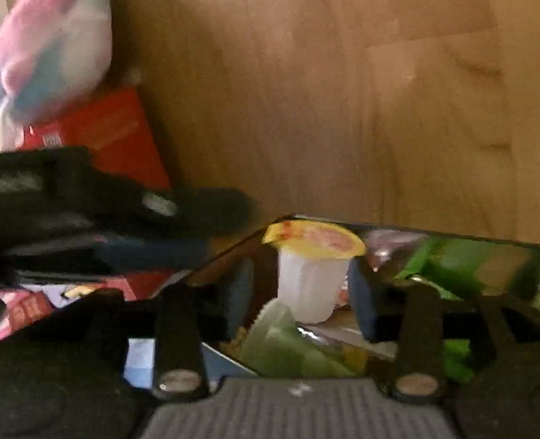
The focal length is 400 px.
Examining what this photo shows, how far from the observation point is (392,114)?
0.864 feet

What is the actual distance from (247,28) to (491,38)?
181 millimetres

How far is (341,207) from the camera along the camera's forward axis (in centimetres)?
33.5

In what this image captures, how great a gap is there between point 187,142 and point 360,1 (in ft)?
0.741

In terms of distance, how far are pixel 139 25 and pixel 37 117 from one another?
13.6 centimetres

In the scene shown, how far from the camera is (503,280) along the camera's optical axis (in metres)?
0.187

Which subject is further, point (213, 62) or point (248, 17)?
point (213, 62)

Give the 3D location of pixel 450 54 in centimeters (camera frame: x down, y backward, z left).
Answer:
(-10.0, -21.5, -11.1)

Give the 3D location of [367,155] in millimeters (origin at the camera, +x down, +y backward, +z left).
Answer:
(-48, -293, -74)

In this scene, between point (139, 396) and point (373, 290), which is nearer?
point (139, 396)

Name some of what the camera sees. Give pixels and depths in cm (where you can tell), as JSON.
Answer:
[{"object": "jelly cup", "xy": [311, 278]}, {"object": "red bag", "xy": [120, 132], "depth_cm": 35.7}]

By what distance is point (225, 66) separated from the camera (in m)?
0.319

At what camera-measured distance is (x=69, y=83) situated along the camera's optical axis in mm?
311

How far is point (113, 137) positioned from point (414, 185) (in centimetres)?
26.7

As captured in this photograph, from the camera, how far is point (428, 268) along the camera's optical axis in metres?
0.214

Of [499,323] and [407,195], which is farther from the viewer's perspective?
[407,195]

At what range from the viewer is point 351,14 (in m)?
0.235

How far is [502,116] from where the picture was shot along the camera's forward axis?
220 millimetres
